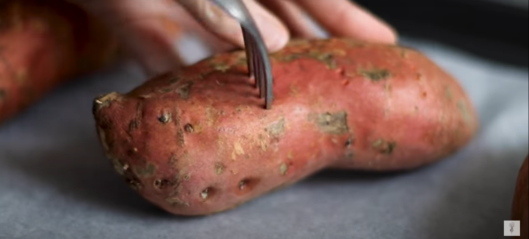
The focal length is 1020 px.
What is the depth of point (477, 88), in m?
0.585
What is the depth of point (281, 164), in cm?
44.0
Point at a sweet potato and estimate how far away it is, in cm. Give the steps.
Position in the image: (283, 141)
Endpoints: (103, 147), (468, 99)
Size in the image = √((468 - 103)² + (147 - 99)²) = 368 px
Real size ≈ 16.0 cm
Depth = focal length × real size / size in the image = 1020 × 16.0 / 368 = 44.3 cm
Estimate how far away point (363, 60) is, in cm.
46.8
